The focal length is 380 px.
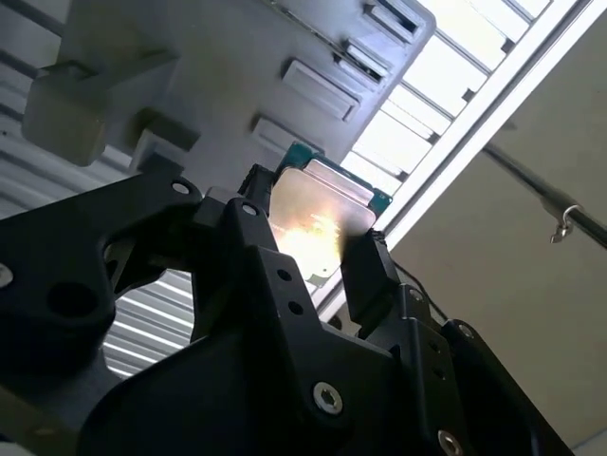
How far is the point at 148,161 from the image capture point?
0.280 m

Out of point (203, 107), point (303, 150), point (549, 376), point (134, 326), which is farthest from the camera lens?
point (549, 376)

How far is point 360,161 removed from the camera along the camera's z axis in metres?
0.315

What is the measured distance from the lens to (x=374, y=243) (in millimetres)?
143

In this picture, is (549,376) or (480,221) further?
(549,376)

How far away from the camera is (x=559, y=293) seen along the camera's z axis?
146.8cm

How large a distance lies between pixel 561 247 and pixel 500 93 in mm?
1333

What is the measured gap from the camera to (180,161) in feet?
1.001

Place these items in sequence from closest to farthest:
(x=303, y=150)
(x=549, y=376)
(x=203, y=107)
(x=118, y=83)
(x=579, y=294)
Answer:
(x=303, y=150)
(x=118, y=83)
(x=203, y=107)
(x=579, y=294)
(x=549, y=376)

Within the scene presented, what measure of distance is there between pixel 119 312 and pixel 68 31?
271 mm

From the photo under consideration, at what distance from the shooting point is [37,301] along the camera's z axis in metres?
0.057

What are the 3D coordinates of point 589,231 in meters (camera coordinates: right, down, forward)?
(0.316, 0.004, 0.409)

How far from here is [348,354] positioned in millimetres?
80

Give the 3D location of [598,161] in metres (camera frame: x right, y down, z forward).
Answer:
(0.951, -0.212, 1.191)

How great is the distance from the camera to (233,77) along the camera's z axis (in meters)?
0.273

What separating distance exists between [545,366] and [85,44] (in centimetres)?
208.3

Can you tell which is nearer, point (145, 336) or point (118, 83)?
point (118, 83)

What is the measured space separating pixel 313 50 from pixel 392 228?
0.171 metres

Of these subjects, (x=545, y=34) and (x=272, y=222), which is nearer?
(x=272, y=222)

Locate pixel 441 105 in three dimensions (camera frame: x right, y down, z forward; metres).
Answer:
(0.109, -0.095, 0.293)

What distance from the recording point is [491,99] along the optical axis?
0.953ft

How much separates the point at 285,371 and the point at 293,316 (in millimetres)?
13

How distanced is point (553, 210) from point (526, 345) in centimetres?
145.5
